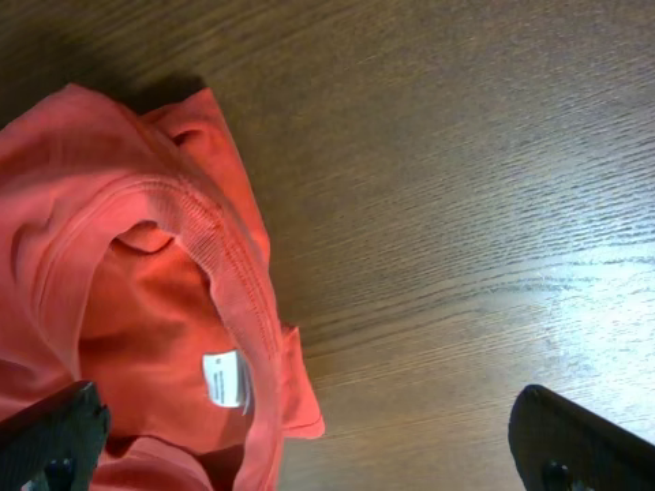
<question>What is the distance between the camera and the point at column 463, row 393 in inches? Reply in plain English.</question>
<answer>The point at column 463, row 393 lies at roughly 11.1 inches from the camera.</answer>
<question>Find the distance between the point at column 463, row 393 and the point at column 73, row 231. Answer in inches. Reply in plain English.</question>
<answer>The point at column 463, row 393 and the point at column 73, row 231 sit about 9.4 inches from each other.</answer>
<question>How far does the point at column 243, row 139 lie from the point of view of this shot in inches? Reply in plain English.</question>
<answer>In this image, the depth of the point at column 243, row 139 is roughly 8.5 inches.</answer>
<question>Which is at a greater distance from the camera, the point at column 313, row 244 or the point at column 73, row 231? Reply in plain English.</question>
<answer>Seen from the camera, of the point at column 313, row 244 and the point at column 73, row 231 the further one is the point at column 313, row 244.</answer>
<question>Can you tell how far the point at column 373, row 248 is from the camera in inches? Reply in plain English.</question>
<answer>The point at column 373, row 248 lies at roughly 9.4 inches from the camera.</answer>
